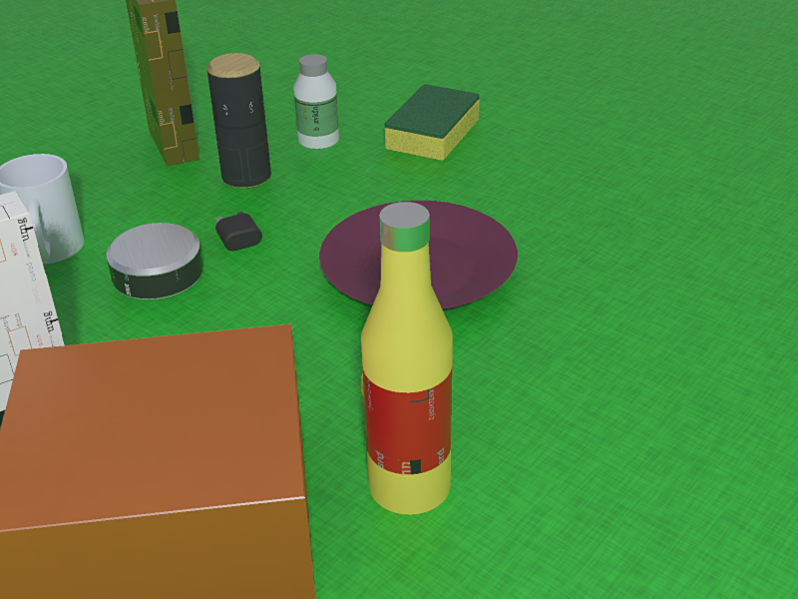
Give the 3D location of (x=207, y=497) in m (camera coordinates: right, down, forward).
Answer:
(-0.115, 0.119, 0.634)

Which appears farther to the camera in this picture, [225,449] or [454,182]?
[454,182]

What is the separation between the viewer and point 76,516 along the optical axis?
62.4 centimetres

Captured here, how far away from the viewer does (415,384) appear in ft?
2.223

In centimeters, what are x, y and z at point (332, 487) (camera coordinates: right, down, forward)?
(-4.9, 13.8, 77.2)

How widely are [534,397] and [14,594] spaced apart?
0.410 m

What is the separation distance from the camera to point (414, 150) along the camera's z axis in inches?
45.94

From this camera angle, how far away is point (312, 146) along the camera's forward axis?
1.189m

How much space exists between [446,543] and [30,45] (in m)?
1.034

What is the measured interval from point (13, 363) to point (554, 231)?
0.523 metres

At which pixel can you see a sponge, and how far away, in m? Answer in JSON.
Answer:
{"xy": [432, 122], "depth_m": 1.163}

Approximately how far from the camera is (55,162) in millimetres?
1014

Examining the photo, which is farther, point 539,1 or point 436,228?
point 539,1

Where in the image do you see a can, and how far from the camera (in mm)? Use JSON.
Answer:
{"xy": [239, 120], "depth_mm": 1068}

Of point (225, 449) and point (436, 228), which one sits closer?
point (225, 449)

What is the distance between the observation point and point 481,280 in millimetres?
962

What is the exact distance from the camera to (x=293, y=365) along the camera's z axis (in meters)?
0.732

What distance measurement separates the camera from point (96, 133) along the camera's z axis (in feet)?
4.039

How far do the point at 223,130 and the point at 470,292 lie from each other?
12.75 inches
